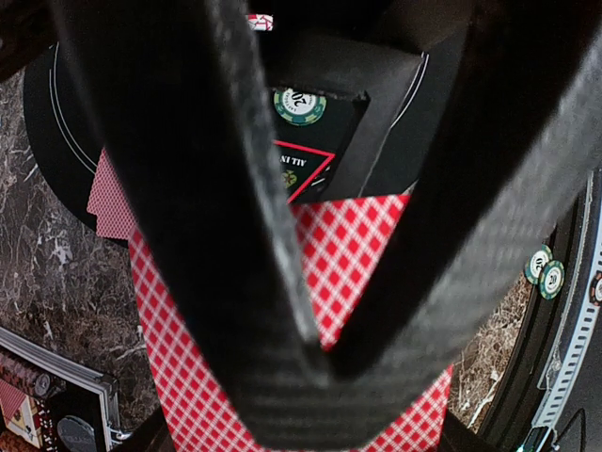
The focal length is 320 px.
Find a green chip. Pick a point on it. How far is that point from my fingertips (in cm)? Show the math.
Where the fingertips would meet: pixel (300, 398), depth: about 9.2 cm
Green chip: pixel (299, 108), depth: about 24.0 cm
Ahead = object depth - fingertip depth = 24.0 - 9.2 = 14.8 cm
Right of the fingertips: about 0.3 cm
Down from the fingertips: about -14.6 cm
Distance = sqrt(ahead^2 + right^2 + down^2) = sqrt(14.8^2 + 0.3^2 + (-14.6)^2) = 20.8 cm
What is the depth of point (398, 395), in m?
0.032
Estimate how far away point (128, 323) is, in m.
0.263
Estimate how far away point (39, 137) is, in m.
0.257
